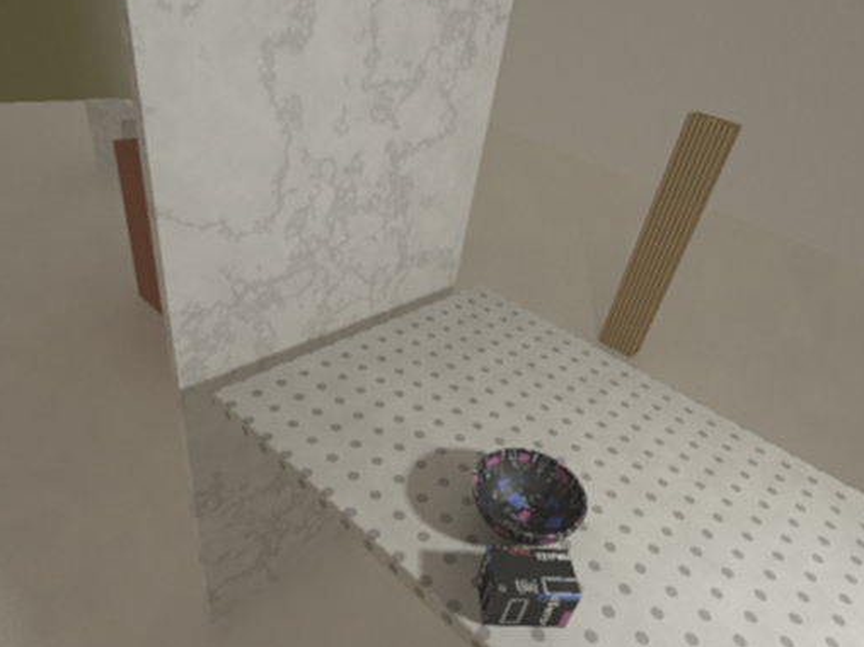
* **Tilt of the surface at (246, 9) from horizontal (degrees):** 90 degrees
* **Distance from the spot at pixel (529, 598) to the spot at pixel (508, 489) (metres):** 0.181 m
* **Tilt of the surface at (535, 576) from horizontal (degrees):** 0 degrees
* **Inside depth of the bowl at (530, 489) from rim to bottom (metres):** 0.056 m
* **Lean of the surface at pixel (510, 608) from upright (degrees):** 0 degrees
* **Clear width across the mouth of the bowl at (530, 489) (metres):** 0.132 m
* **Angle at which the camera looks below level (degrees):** 31 degrees
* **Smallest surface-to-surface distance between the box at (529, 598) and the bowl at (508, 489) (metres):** 0.010 m
